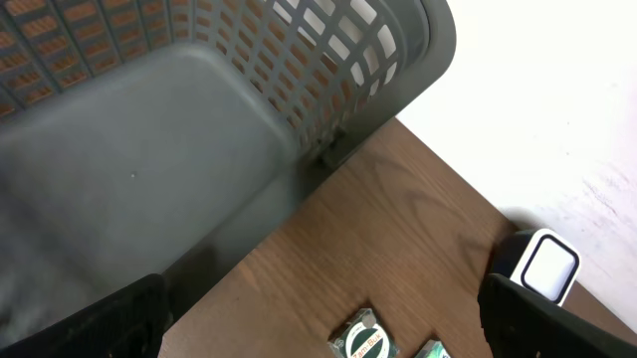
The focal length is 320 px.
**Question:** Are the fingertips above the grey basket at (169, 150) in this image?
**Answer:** No.

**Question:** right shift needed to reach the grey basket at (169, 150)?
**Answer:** no

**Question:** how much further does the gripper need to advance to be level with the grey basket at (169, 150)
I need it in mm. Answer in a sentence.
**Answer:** I'd say 273 mm.

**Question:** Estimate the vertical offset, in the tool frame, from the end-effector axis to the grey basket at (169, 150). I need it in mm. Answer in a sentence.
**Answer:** The gripper should go 60 mm down.

